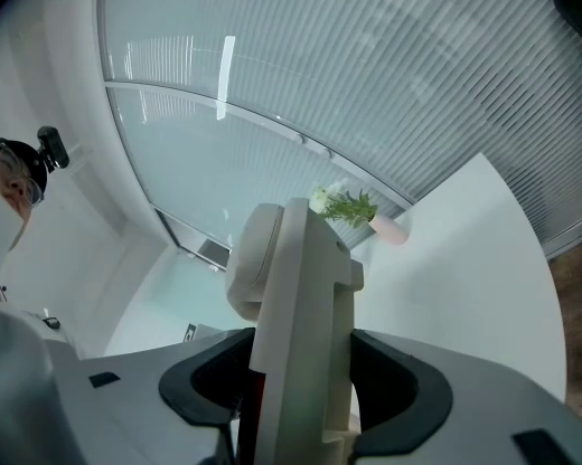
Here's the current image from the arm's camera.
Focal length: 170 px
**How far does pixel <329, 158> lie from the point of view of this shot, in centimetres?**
50

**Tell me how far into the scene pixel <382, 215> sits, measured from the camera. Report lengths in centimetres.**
43

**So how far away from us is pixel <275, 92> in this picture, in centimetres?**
42

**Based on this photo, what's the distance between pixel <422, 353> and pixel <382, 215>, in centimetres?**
43

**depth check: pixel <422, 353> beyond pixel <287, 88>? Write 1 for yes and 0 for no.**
0

